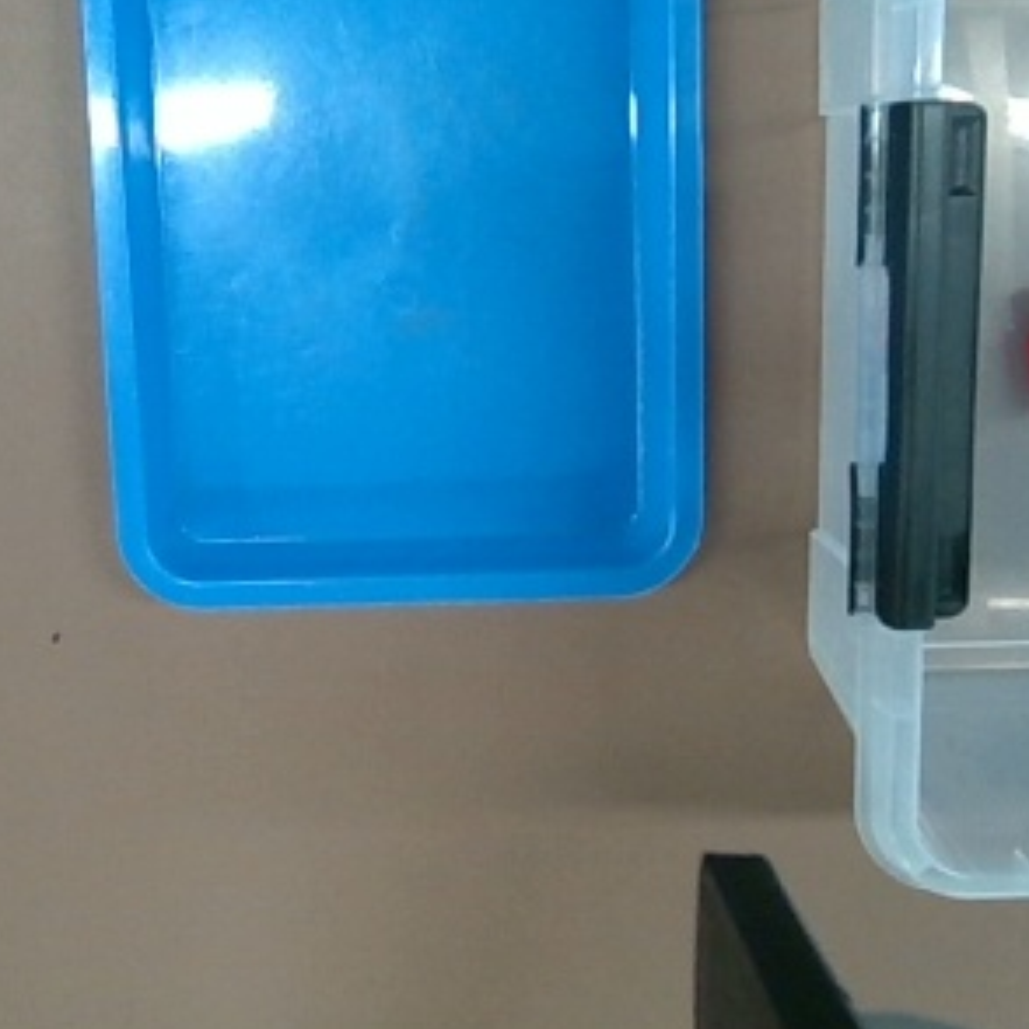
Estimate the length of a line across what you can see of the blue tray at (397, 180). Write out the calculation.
Actual size: about 26.5 cm
Edge pixels: (100, 228), (702, 208)
Apparent size = sqrt((702 - 100)^2 + (228 - 208)^2) = 602 px
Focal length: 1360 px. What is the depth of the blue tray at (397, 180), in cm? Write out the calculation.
Depth = focal length * actual size / apparent size = 1360 * 26.5 / 602 = 59.9 cm
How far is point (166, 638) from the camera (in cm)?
65.3
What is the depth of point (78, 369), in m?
0.634
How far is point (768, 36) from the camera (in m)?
0.605
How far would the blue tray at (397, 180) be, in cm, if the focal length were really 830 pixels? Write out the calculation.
Depth = focal length * actual size / apparent size = 830 * 26.5 / 602 = 36.5 cm
